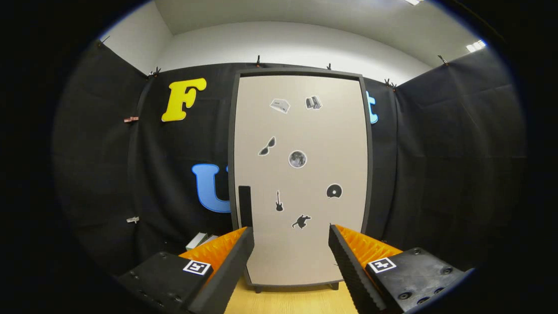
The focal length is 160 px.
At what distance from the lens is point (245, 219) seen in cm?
38.0

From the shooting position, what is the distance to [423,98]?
30.02 inches

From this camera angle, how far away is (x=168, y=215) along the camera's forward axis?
75.9 centimetres

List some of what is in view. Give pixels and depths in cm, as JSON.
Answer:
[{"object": "closed cabinet door", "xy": [301, 182], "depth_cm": 38.9}]

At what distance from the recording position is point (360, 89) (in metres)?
0.395

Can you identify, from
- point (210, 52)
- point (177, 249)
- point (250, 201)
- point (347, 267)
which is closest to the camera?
point (347, 267)

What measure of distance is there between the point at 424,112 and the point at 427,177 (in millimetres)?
535

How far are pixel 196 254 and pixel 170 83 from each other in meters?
1.179

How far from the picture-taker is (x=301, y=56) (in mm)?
987

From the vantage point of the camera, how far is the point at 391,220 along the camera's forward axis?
991 millimetres

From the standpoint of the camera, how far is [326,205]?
38.6 cm

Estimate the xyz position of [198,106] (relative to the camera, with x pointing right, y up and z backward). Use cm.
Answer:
(-47.1, 33.6, -83.7)

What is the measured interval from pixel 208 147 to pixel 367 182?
77.1 cm

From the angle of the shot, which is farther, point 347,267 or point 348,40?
point 348,40

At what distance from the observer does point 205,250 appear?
0.099m

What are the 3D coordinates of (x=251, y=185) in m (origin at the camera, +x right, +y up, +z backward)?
(-0.068, -0.077, -0.387)

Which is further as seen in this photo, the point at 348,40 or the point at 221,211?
the point at 348,40

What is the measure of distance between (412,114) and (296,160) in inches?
45.45
